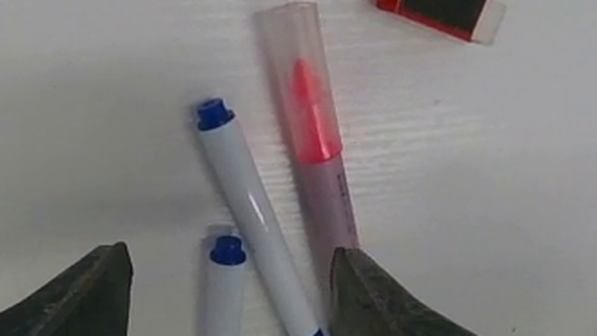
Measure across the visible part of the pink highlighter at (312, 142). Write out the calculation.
Real span ≈ 1.3 cm
Endpoints: (288, 147), (340, 138)
Span in the image = sqrt((340 - 288)^2 + (147 - 138)^2) = 53 px
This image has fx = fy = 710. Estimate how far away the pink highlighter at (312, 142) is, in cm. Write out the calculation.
Distance from the camera = focal length * real span / span in the image = 710 * 1.3 / 53 = 17.4 cm
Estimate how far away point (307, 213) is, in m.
0.195
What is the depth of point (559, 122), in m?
0.205
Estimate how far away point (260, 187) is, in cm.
18.5
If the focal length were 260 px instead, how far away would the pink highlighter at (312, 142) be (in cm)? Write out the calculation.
Distance from the camera = focal length * real span / span in the image = 260 * 1.3 / 53 = 6.4 cm
